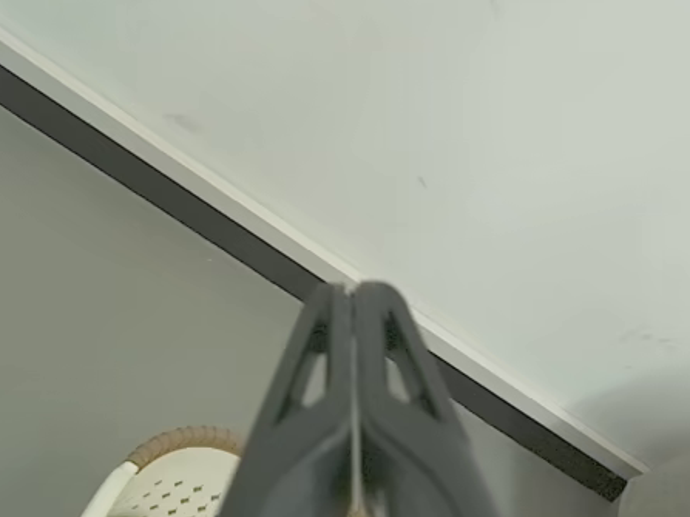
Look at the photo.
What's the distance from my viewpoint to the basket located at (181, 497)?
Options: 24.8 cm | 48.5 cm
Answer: 48.5 cm
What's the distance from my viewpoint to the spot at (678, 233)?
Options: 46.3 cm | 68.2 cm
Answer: 68.2 cm
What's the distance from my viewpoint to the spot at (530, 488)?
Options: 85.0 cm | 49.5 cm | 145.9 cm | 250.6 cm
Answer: 85.0 cm
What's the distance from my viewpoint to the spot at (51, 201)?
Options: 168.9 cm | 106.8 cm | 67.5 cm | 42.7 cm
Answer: 67.5 cm
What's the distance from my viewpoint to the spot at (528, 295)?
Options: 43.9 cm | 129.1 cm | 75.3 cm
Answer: 75.3 cm
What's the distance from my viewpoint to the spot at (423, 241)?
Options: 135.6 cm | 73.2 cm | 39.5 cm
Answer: 73.2 cm
